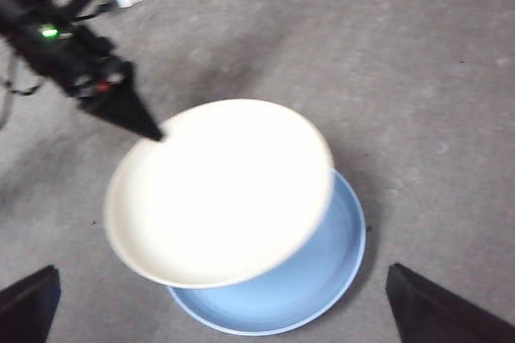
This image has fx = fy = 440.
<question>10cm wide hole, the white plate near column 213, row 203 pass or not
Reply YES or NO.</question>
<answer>NO</answer>
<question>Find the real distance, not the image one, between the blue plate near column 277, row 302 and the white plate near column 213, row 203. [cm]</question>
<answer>I get 10.8cm.</answer>
